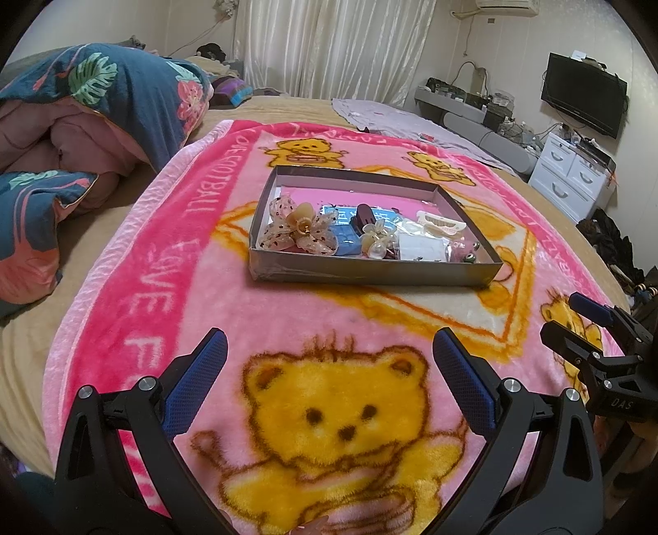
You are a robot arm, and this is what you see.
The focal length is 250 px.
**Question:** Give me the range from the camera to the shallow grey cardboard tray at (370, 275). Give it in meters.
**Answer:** about 0.253 m

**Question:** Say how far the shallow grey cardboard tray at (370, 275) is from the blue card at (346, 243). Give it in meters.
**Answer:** about 0.045 m

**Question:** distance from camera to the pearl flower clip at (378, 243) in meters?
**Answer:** about 0.283 m

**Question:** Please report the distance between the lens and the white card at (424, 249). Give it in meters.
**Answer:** about 0.270 m

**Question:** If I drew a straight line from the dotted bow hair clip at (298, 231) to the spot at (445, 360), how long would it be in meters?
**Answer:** about 0.207 m

